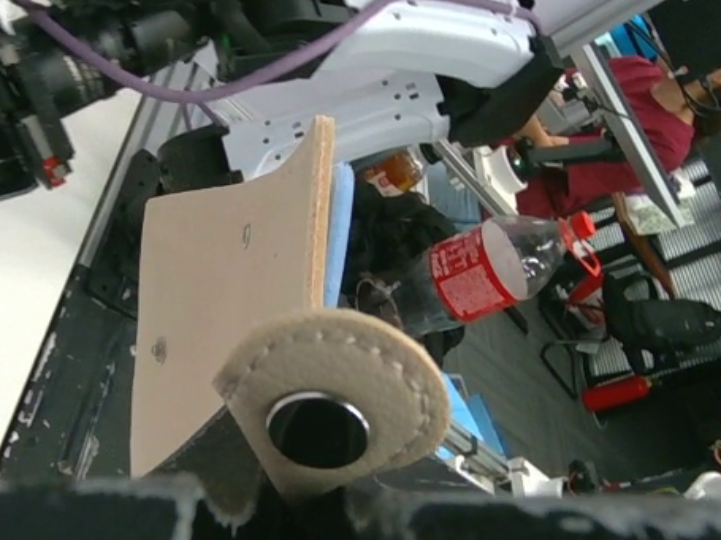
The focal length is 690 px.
Camera distance of the point at 650,336? Tell me briefly.
The estimated depth of the point at 650,336 from the camera is 392 cm.
Camera distance of the point at 189,173? Tell me briefly.
The estimated depth of the point at 189,173 from the camera is 59 cm.
Camera distance of the point at 675,51? Tell me briefly.
The estimated depth of the point at 675,51 from the camera is 97 cm.
Camera distance of the point at 419,414? Tell me briefly.
The estimated depth of the point at 419,414 from the camera is 8 cm.
Camera distance of the point at 482,390? Tell me briefly.
The estimated depth of the point at 482,390 from the camera is 315 cm.
